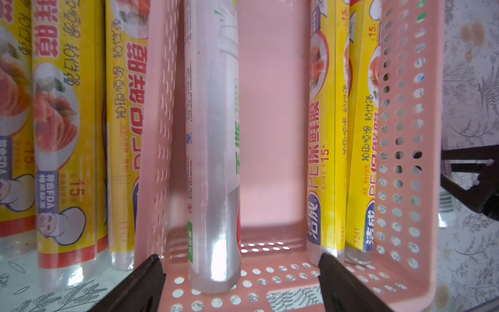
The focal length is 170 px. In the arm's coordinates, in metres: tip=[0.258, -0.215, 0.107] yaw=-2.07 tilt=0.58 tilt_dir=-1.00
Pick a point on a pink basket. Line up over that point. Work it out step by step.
Pink basket: at (399, 275)
Where the gripper would land: (225, 229)
Offset right in the picture ~ 0.179 m
Offset up in the picture ~ -0.057 m
Picture right, in the arm's axes = (cos(yaw), sin(yaw)) = (cos(-2.07), sin(-2.07)) = (-0.479, -0.878)
Picture up, in the arm's axes = (-sin(yaw), cos(yaw)) = (0.878, -0.479)
Move = offset right * picture right + offset up * picture up = 0.179 * (-0.479, -0.878) + (-0.057) * (0.878, -0.479) = (-0.136, -0.130) m
New position = tip + move = (0.258, -0.215) + (-0.136, -0.130) = (0.122, -0.345) m
Length of the move = sqrt((-0.136)**2 + (-0.130)**2) = 0.188 m
Lined up to begin with (within 0.02 m)? 0.188 >= 0.02, so no
